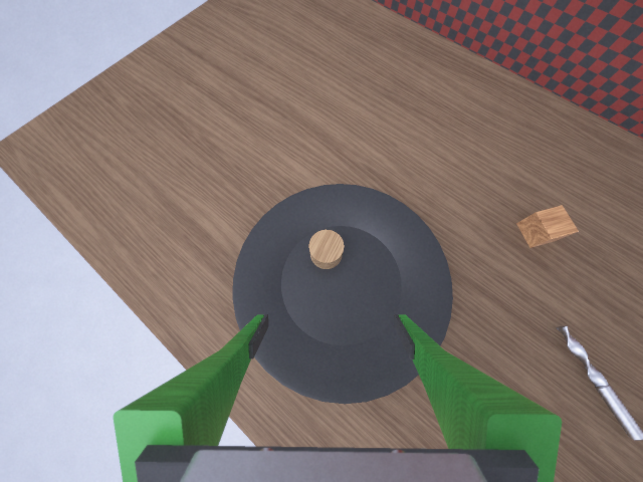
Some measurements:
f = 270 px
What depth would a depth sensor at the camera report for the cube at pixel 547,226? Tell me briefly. The cube at pixel 547,226 sits 0.264 metres from the camera.
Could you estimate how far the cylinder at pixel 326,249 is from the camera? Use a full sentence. Looking through the camera, the cylinder at pixel 326,249 is about 0.258 metres away.
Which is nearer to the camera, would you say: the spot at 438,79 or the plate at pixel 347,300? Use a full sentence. Between the spot at 438,79 and the plate at pixel 347,300, the one more in the foreground is the plate at pixel 347,300.
